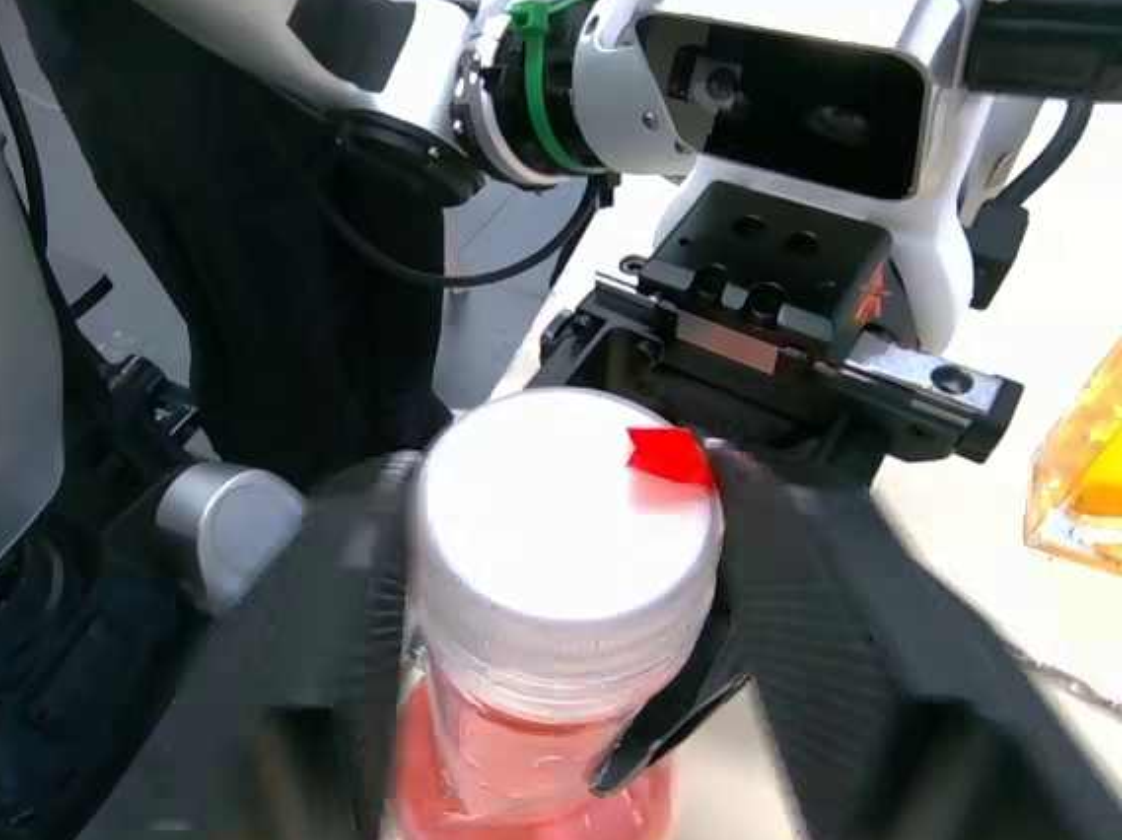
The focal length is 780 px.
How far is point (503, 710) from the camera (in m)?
0.10
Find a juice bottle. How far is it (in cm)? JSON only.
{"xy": [562, 566], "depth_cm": 8.4}
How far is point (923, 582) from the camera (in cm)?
6.6
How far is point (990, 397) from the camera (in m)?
0.12
